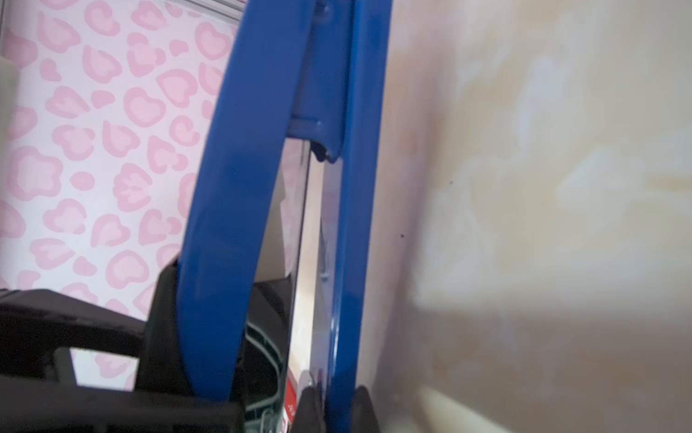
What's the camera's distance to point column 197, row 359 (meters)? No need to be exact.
0.08
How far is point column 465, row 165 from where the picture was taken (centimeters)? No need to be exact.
8
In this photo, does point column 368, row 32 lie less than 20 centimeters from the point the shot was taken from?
Yes.
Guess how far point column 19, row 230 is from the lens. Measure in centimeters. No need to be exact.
51
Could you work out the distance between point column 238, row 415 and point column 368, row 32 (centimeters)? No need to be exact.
10
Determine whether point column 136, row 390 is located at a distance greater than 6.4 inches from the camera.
No.
